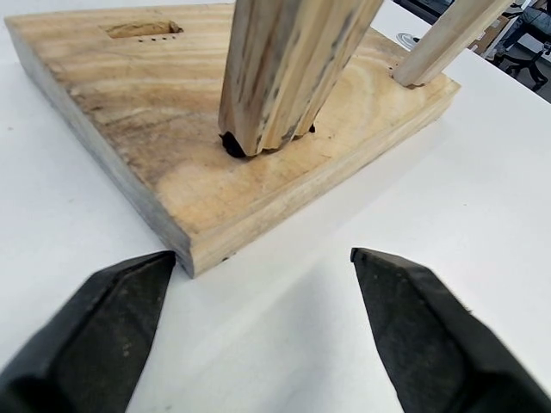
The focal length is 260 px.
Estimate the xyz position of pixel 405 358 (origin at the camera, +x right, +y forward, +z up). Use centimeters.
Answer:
(3.4, 6.6, -3.2)

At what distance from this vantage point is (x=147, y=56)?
0.422 ft

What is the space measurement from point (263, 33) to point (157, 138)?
53 millimetres

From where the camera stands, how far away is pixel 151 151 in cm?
9.6

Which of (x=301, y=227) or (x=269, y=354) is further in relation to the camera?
(x=301, y=227)

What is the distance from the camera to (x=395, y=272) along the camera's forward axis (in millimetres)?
71

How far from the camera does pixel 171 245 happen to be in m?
0.100

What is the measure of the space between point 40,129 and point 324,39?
0.136 meters

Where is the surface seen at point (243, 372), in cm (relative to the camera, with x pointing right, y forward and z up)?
(-1.0, 9.0, -4.9)

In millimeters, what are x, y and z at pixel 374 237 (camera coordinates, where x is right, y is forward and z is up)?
(56, 140, -4)

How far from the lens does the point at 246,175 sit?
0.101 metres

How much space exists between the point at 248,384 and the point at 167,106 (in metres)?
0.113

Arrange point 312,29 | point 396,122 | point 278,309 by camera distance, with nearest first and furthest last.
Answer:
point 312,29 < point 278,309 < point 396,122

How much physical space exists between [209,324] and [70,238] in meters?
0.063

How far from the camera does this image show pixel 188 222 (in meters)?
0.084

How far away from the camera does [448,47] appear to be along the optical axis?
0.165 metres

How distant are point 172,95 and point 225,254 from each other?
7.5 centimetres

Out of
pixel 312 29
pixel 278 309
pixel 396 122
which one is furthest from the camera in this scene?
pixel 396 122

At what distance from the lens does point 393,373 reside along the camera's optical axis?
0.233 feet

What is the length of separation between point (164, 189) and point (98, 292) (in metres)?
0.039

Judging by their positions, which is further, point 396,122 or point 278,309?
point 396,122

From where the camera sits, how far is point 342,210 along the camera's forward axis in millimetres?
145

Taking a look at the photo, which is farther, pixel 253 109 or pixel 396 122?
pixel 396 122
